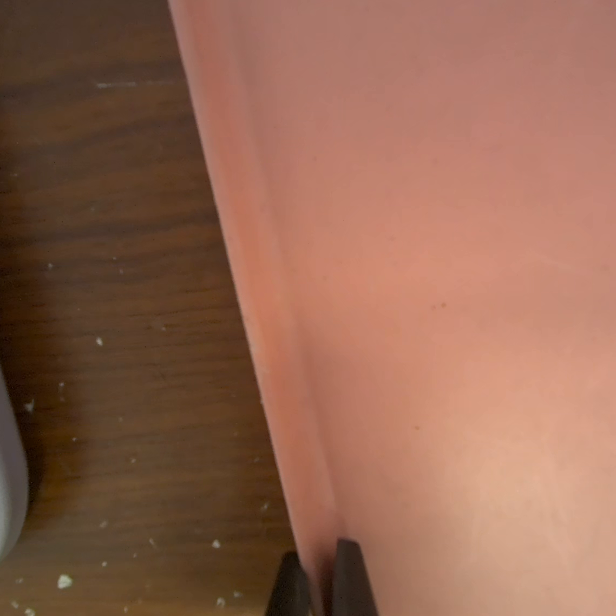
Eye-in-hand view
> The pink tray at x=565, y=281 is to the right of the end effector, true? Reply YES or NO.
YES
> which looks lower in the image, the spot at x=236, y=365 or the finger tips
the finger tips
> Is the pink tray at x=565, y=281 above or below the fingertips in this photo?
above
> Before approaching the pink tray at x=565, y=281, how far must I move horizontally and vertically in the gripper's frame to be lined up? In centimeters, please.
6.1 cm to the right, 6.1 cm up
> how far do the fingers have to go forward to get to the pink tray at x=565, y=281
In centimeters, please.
1.6 cm
